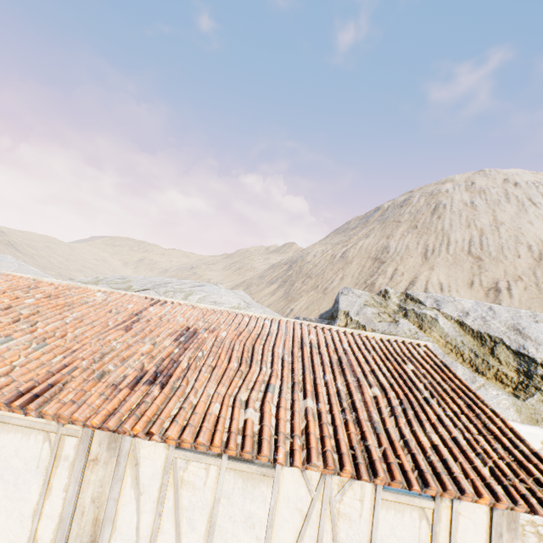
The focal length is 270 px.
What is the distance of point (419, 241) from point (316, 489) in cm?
5017

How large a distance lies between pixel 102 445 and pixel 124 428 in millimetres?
1444

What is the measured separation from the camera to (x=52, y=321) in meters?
5.30

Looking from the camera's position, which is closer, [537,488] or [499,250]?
[537,488]

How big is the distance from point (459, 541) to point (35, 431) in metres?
6.22

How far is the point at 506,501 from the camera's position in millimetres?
2965

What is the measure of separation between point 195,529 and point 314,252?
201ft

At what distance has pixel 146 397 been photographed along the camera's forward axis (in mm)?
3664

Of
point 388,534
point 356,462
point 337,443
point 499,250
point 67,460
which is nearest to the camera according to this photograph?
point 356,462

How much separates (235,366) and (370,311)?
1196 centimetres

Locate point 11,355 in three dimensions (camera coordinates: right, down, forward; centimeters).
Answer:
(-399, 128, 416)

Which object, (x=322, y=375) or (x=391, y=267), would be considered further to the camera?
(x=391, y=267)

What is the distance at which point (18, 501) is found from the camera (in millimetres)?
3930

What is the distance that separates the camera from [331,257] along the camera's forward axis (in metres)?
55.3

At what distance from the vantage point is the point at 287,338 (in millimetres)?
6039

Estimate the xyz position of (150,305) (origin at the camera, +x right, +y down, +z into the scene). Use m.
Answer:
(-3.03, 0.86, 6.80)

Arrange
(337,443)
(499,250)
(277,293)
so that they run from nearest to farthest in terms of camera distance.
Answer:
(337,443)
(499,250)
(277,293)

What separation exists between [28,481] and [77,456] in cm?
81

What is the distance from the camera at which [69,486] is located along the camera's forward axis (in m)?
3.91

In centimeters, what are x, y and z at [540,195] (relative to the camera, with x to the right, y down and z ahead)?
(5147, -1451, 5188)

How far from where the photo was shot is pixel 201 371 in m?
4.38

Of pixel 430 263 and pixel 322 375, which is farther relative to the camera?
pixel 430 263

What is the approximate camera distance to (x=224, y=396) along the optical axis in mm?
3889
